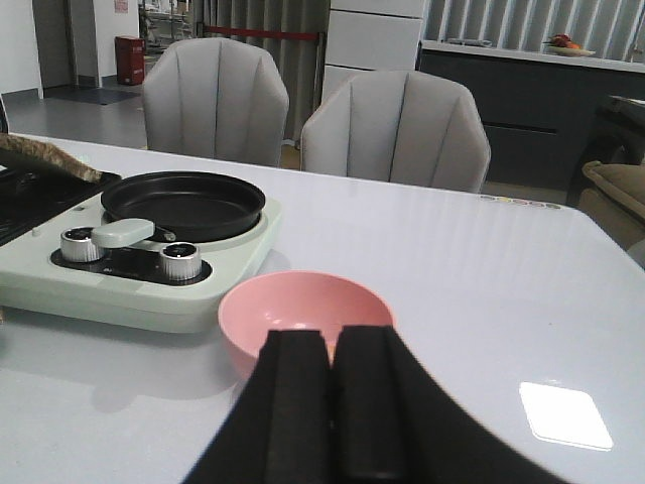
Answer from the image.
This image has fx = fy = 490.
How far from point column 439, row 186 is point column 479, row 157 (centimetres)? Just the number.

12.6

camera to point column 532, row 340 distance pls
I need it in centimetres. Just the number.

47.7

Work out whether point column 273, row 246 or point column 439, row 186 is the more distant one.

point column 439, row 186

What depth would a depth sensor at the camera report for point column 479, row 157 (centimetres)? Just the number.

118.5

